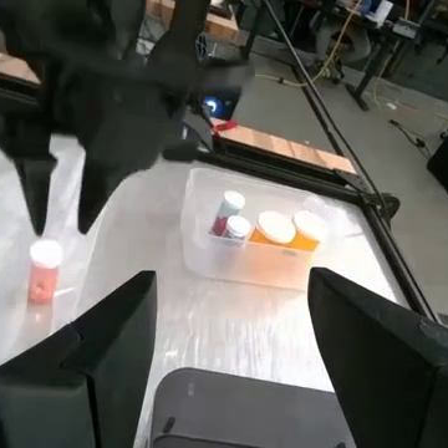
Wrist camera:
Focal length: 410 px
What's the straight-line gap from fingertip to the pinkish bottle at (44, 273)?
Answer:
Approximately 268 mm
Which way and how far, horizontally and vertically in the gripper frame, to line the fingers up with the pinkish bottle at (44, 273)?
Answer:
Left 142 mm, then down 101 mm
